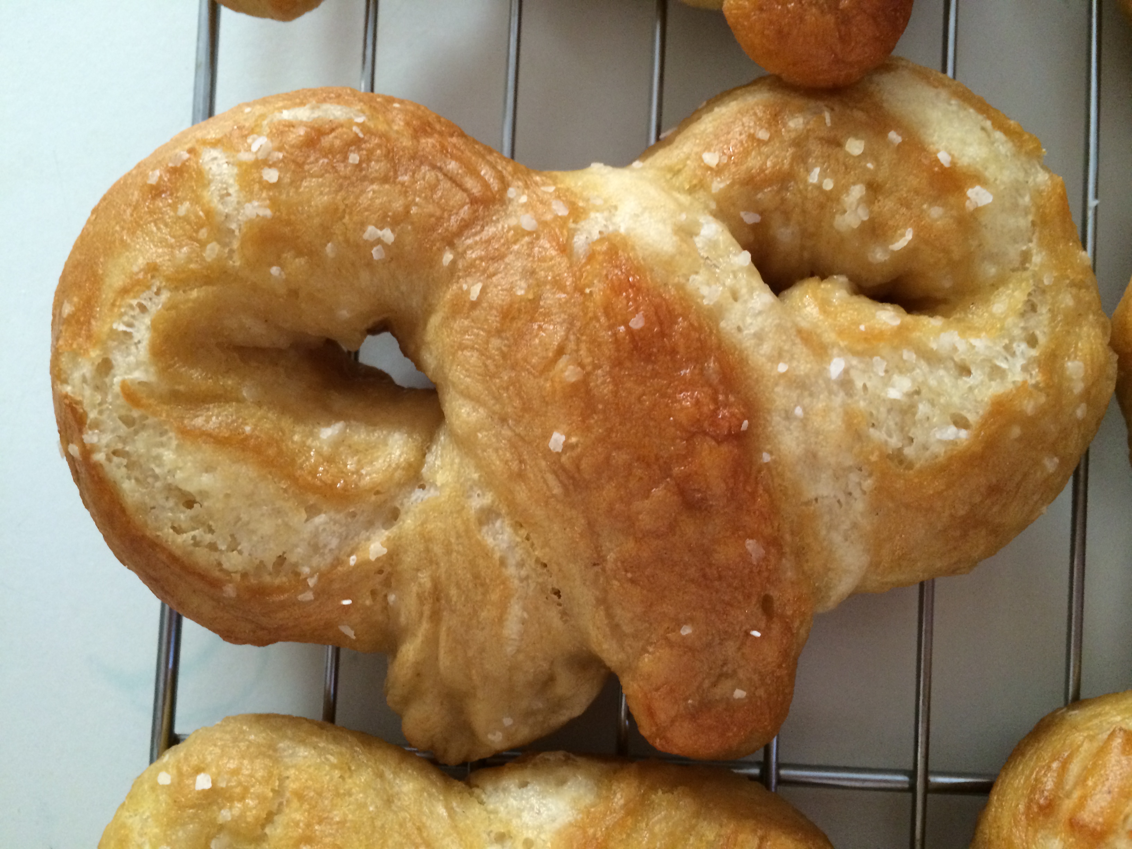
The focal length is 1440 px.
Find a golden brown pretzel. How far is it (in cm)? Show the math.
Location: (575, 394)
Edge pixels: (60, 426), (1106, 354)
Size in pixels = √((1106 − 60)² + (426 − 354)²) = 1048 px
Physical size ≈ 12.5 cm
Distance = focal length × physical size ÷ size in pixels = 1440 × 12.5 ÷ 1048 = 17.2 cm
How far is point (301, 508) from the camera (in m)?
0.172
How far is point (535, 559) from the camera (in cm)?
17.2
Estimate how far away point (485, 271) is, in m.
0.169
